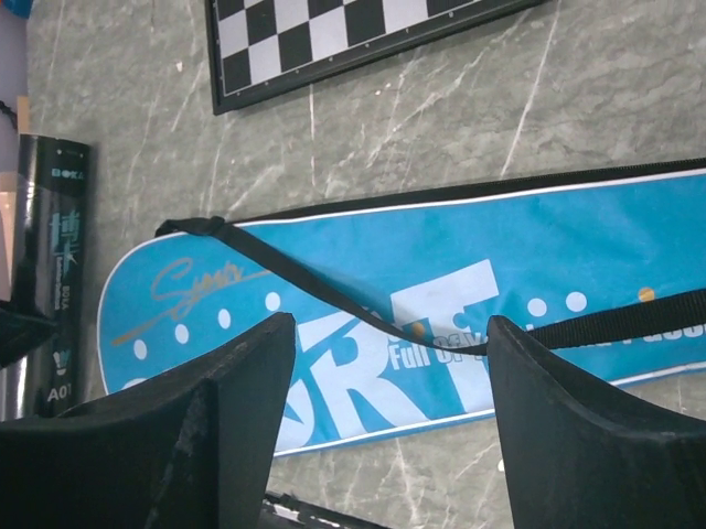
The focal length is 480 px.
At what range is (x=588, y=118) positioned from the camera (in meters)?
0.30

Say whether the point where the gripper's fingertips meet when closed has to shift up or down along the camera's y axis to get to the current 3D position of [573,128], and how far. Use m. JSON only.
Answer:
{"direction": "up", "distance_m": 0.110}

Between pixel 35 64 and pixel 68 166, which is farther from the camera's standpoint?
pixel 35 64

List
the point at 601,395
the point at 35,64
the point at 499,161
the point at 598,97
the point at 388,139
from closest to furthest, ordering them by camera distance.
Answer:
1. the point at 601,395
2. the point at 598,97
3. the point at 499,161
4. the point at 388,139
5. the point at 35,64

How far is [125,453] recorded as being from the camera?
64 millimetres

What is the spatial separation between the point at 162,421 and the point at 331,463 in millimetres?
389

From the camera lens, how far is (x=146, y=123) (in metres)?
0.57

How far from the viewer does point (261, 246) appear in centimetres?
42.7

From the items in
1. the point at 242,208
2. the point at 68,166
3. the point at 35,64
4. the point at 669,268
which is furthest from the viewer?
the point at 35,64

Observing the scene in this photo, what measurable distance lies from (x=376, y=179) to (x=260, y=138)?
0.456 ft

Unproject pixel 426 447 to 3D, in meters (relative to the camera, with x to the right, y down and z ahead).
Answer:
(0.059, 0.145, 0.375)

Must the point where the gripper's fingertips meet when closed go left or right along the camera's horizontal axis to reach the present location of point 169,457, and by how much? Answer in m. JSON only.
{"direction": "left", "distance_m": 0.039}

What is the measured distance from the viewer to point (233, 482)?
0.330ft

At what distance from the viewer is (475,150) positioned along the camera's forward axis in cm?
34.5

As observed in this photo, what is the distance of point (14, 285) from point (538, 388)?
0.68 m

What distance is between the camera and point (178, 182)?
53.8 centimetres

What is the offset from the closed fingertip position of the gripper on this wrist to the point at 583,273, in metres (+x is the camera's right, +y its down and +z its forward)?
(0.127, -0.012, 0.125)

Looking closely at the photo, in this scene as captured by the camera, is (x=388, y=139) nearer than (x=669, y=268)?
No

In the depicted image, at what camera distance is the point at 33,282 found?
612 mm

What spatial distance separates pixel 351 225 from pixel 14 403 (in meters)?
0.51

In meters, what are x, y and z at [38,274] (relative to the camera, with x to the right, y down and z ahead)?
(-0.374, 0.012, 0.613)

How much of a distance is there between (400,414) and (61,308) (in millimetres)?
483

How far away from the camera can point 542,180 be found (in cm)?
30.3

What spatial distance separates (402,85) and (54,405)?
581 mm

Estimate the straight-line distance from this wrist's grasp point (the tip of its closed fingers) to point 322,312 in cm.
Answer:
24.0

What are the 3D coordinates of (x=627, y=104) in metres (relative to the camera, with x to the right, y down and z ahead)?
(0.175, -0.103, 0.287)

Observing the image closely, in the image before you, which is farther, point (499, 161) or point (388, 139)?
point (388, 139)
